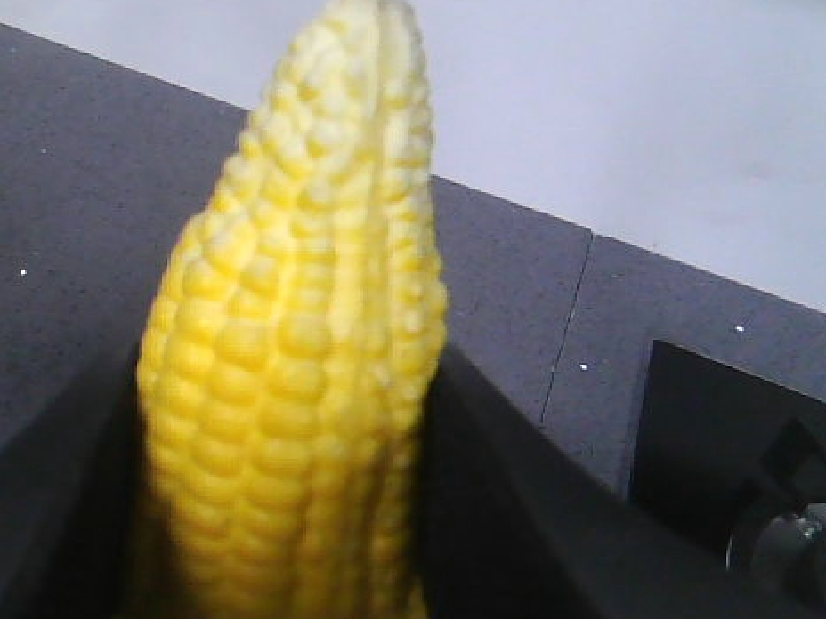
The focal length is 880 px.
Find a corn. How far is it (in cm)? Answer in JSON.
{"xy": [292, 340], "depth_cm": 9.1}
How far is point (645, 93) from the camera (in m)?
0.683
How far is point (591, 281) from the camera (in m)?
0.714
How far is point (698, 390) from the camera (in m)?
0.632
